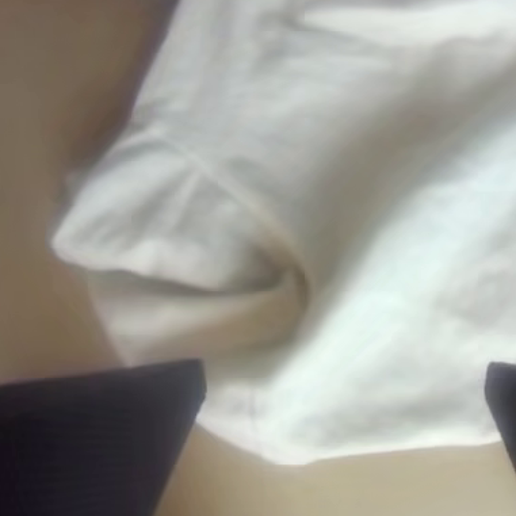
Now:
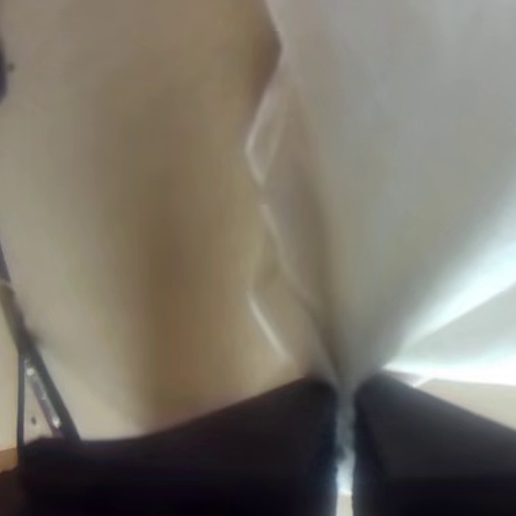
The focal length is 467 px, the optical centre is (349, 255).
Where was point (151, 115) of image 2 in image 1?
[48, 345]
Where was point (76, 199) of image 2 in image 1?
hidden
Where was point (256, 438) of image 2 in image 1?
on the gripper
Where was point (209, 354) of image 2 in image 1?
out of view
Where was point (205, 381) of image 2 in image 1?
out of view
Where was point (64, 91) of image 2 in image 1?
out of view
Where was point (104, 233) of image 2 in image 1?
hidden
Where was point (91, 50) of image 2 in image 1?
out of view
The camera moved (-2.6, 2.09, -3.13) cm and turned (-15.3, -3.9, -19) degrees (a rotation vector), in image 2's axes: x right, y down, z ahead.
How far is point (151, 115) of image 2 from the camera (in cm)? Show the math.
In image 1: (48, 345)
Lens distortion: too large to triangulate
Depth by eye ≈ 24.2 cm
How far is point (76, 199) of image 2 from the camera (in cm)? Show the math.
In image 1: hidden, so can't triangulate
Depth by eye ≈ 24.8 cm
